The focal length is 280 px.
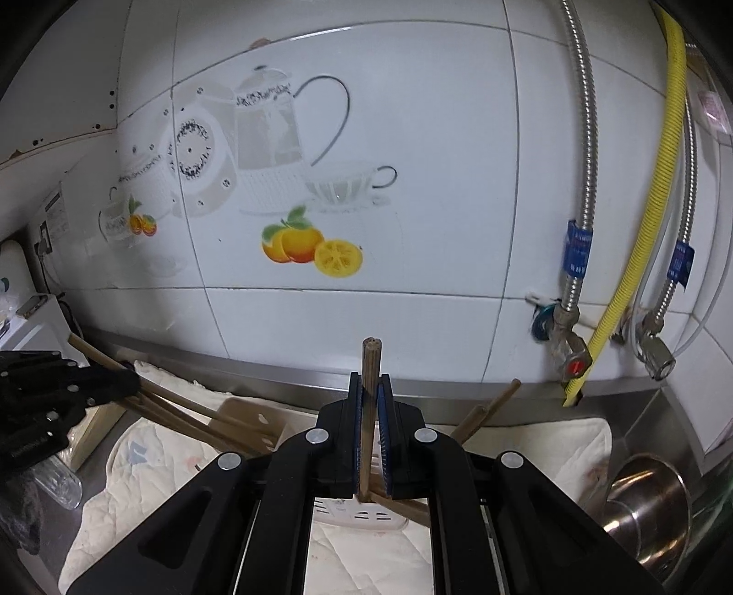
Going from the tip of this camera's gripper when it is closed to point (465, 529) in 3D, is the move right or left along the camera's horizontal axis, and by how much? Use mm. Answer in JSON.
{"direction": "right", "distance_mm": 20}

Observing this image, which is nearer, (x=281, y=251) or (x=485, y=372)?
(x=281, y=251)

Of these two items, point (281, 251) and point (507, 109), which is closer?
point (507, 109)

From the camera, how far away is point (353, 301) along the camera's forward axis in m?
0.275

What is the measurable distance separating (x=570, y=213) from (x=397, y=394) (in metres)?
0.255

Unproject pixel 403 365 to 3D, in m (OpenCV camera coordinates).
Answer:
(0.042, 0.061, 0.307)

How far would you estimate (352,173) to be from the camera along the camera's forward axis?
0.212 m

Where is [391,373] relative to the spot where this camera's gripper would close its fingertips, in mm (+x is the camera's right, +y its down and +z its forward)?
(29, 35, 187)

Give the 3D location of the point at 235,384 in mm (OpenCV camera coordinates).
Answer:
(-172, 98, 338)

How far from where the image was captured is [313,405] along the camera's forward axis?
32.8cm

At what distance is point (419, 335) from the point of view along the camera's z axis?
0.283m

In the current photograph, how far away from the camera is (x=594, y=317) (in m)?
0.230

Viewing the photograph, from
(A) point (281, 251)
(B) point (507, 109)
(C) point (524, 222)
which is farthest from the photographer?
(A) point (281, 251)

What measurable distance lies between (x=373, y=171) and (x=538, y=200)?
0.140 m

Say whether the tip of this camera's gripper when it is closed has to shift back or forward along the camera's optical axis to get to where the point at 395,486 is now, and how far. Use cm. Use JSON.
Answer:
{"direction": "back", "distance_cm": 6.2}

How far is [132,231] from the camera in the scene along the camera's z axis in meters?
0.279

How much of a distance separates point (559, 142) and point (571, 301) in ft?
0.445

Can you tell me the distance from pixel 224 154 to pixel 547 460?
513 mm

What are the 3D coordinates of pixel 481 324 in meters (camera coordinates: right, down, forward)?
(0.114, 0.013, 0.262)

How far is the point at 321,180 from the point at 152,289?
1.001 feet

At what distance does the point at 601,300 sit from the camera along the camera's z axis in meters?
0.218

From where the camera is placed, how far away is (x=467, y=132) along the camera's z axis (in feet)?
0.579

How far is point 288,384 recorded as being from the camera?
12.62 inches

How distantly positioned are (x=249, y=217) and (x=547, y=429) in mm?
418

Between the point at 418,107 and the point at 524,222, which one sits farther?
the point at 524,222

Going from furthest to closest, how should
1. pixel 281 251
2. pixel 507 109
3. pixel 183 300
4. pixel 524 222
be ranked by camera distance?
pixel 183 300
pixel 281 251
pixel 524 222
pixel 507 109

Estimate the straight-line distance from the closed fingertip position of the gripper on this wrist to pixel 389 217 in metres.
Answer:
0.151
